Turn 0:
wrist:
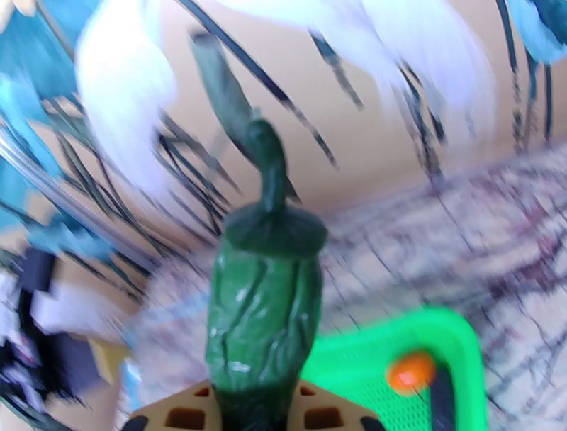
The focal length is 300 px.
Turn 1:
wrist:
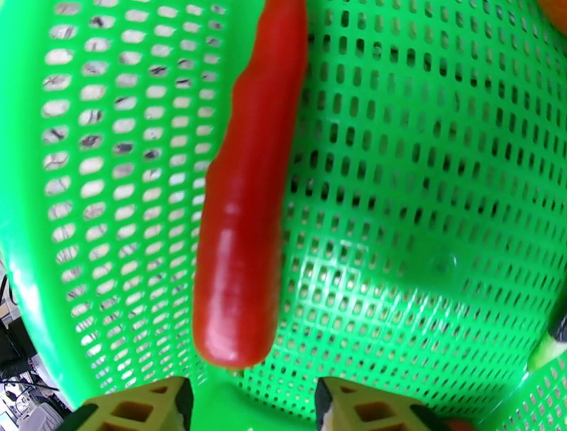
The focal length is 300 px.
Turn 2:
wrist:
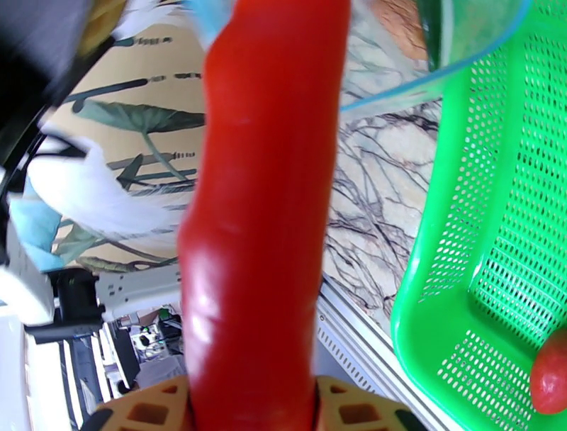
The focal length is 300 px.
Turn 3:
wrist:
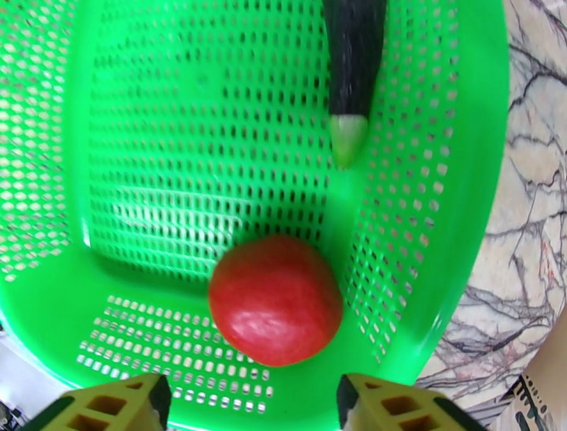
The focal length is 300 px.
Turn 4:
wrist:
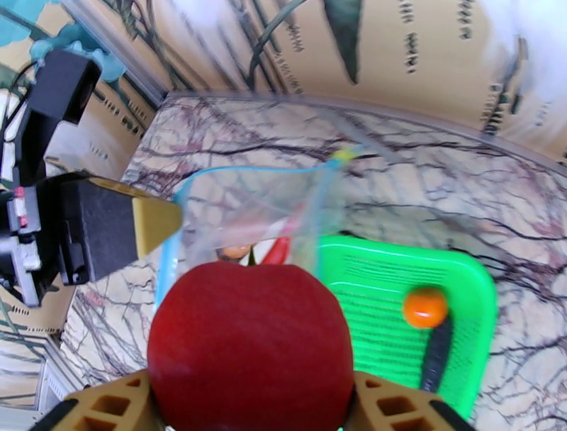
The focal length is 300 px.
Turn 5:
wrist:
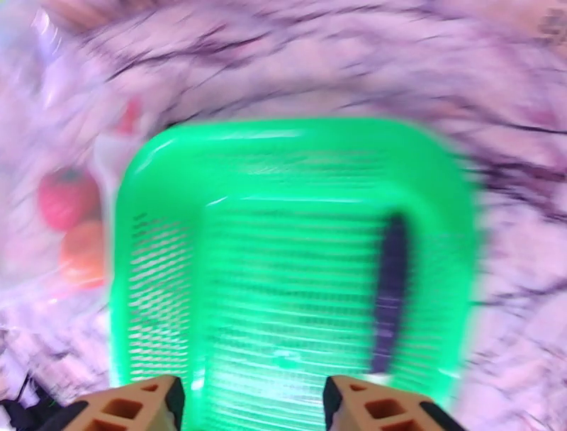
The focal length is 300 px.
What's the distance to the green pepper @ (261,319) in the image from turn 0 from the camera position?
around 60 millimeters
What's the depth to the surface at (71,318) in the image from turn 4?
around 583 millimeters
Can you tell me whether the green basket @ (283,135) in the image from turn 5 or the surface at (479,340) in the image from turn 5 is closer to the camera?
the green basket @ (283,135) in the image from turn 5
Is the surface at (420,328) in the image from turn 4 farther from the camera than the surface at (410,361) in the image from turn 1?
yes
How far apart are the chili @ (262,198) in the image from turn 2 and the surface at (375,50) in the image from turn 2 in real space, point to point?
around 326 millimeters
